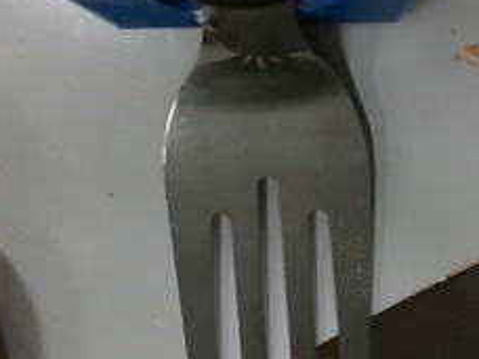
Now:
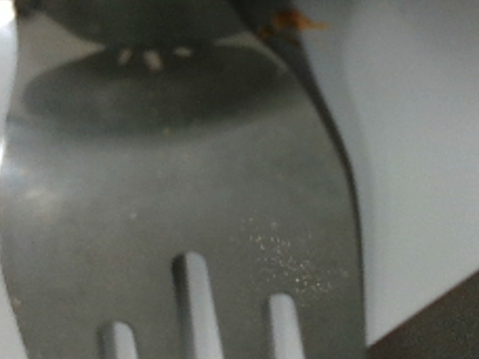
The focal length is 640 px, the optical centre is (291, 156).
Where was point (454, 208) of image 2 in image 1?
out of view
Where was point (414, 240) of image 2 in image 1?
out of view
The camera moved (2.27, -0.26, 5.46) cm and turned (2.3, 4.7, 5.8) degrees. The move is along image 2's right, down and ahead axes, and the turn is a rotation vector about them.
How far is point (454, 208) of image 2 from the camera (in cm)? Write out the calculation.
Match in image 1: out of view, so can't triangulate
Estimated depth ≈ 8.3 cm
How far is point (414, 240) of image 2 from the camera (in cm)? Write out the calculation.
Match in image 1: out of view, so can't triangulate
Estimated depth ≈ 8.4 cm
